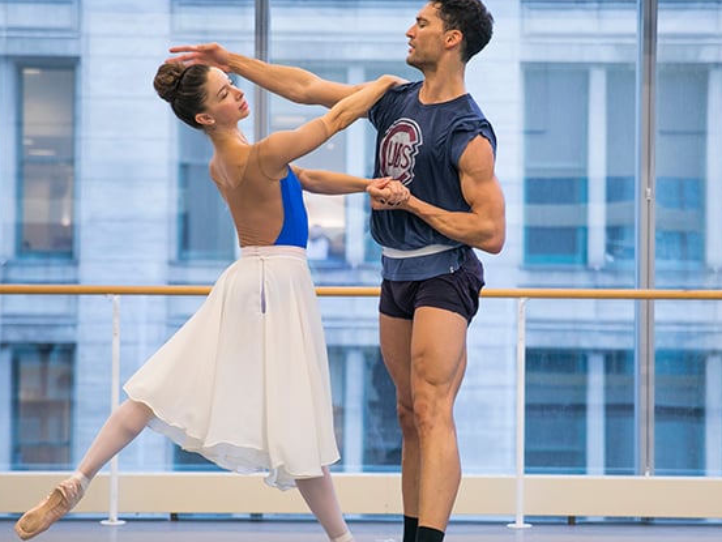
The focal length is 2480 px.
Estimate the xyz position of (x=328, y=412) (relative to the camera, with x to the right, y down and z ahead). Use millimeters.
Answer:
(-80, 347, 6099)

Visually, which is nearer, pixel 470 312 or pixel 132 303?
pixel 470 312

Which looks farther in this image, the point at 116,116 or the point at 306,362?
the point at 116,116

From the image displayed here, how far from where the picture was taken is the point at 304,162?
11218 mm

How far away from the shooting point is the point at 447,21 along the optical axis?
6.25 m

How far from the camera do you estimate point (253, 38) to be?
10938mm

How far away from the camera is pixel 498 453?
10972 mm

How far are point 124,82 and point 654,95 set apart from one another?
92.2 inches

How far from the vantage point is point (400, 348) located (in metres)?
6.46

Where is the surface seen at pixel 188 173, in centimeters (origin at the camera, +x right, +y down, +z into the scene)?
(-77, -44, 1104)

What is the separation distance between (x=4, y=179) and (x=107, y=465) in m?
1.54

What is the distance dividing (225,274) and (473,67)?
5071 mm

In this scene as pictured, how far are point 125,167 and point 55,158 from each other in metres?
0.31

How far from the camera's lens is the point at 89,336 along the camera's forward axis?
35.7ft

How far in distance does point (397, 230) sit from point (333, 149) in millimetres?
4803

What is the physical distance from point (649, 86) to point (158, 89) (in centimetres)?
520

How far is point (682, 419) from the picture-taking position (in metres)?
10.9

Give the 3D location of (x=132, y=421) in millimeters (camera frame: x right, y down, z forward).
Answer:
(-555, 365, 6025)

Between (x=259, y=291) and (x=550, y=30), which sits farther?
(x=550, y=30)

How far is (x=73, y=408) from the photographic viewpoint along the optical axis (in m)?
10.9

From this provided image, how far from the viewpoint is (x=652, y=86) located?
1091 cm
